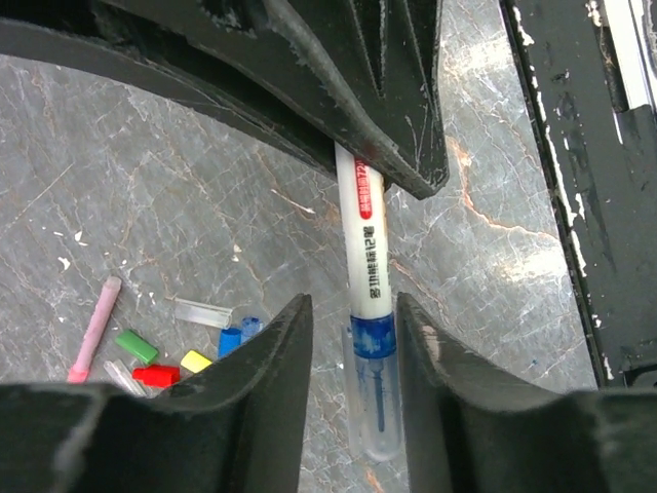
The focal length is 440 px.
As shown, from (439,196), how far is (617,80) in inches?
4.80

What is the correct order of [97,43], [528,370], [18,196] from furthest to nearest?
1. [18,196]
2. [528,370]
3. [97,43]

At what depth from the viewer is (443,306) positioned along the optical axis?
0.29 m

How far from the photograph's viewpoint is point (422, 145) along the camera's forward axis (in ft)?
0.36

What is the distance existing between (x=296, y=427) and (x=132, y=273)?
10.52 inches

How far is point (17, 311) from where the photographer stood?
37.1 centimetres

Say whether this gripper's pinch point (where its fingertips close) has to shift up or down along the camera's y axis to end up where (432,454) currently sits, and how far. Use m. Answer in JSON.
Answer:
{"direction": "down", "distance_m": 0.019}

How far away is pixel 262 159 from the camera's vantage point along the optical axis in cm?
30.5

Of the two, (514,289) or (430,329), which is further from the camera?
(514,289)

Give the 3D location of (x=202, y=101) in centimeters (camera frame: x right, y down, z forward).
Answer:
(-2.5, -2.9, 9.1)

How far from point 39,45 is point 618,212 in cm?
28.6

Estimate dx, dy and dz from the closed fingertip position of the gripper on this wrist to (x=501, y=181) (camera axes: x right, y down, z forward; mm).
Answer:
(99, -60, 121)

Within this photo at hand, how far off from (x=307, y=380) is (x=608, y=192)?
0.23 meters

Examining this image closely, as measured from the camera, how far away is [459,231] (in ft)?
0.92

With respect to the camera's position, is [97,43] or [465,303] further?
[465,303]

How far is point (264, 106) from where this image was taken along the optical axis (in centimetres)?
9.5

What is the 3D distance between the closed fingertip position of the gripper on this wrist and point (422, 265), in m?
0.15

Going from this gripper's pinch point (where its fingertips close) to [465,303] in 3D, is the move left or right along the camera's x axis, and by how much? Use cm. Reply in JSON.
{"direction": "right", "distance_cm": 8.1}

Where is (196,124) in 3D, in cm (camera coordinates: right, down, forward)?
(-9.0, -8.4, 31.3)

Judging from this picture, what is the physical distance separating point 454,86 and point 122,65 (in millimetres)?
231

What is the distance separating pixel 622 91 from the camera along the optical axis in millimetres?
246

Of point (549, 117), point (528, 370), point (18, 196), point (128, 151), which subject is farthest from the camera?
point (18, 196)

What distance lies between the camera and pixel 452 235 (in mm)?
281

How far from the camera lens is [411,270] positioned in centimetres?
29.0

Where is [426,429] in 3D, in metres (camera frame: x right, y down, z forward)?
(0.019, 0.036, 0.086)

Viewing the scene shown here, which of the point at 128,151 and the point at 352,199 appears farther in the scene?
the point at 128,151

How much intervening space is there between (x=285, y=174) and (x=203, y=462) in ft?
0.85
